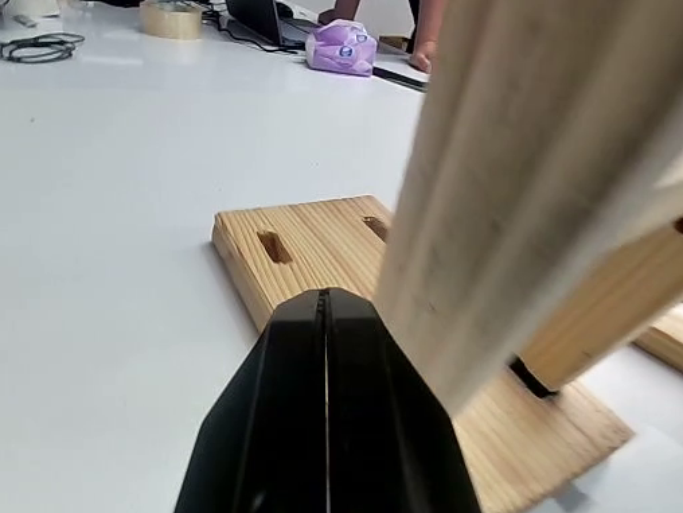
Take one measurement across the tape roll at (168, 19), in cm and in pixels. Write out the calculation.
True size ≈ 11.0 cm
Edge pixels: (141, 18), (201, 21)
Size in pixels = √((201 - 141)² + (21 - 18)²) = 60 px
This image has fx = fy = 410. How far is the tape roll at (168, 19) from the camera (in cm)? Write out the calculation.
Depth = focal length · true size / size in pixels = 410 · 11.0 / 60 = 75.2 cm
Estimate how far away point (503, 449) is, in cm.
17.6
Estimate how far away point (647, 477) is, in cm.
19.7
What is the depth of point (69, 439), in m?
0.166
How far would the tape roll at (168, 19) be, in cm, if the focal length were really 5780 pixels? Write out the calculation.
Depth = focal length · true size / size in pixels = 5780 · 11.0 / 60 = 1059.7 cm
